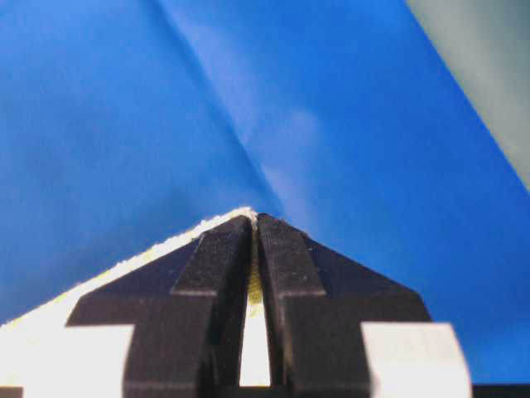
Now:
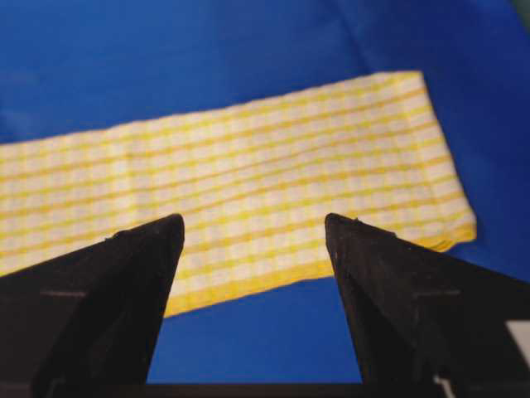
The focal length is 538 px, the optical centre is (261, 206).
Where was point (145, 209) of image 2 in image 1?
out of view
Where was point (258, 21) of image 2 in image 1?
out of view
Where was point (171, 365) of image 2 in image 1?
out of view
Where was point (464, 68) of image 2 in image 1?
out of view
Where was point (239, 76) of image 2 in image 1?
out of view
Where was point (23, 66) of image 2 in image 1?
out of view
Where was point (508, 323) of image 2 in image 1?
on the gripper
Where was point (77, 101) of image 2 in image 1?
out of view
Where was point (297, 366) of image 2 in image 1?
out of view
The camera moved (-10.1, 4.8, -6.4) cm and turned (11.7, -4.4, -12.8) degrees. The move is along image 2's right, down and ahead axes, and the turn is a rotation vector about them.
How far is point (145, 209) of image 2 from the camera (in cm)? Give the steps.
In image 1: out of view, so can't triangulate
Estimated depth ≈ 33.8 cm
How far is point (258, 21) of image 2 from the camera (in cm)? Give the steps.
In image 1: out of view, so can't triangulate
Estimated depth ≈ 42.1 cm
